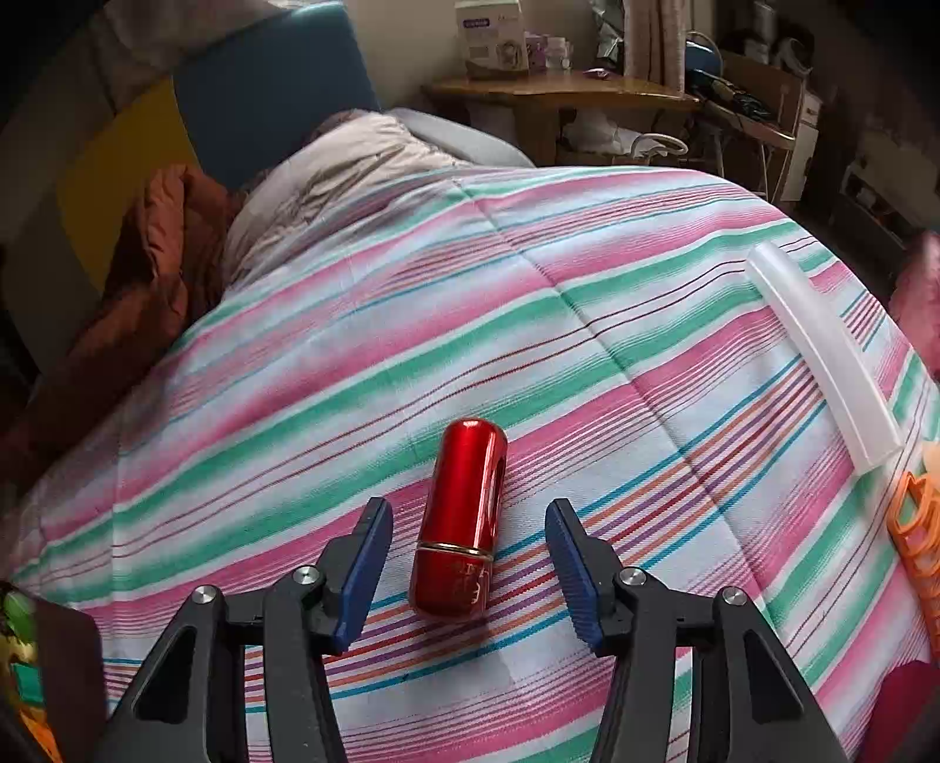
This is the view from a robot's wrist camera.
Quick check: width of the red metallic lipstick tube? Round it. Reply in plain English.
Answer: The red metallic lipstick tube measures 1in across.
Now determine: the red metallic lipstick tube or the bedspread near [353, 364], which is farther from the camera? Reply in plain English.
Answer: Of the red metallic lipstick tube and the bedspread, the one with the larger depth is the bedspread.
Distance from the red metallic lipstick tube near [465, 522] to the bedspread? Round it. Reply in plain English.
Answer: distance from the bedspread to the red metallic lipstick tube is roughly 4in
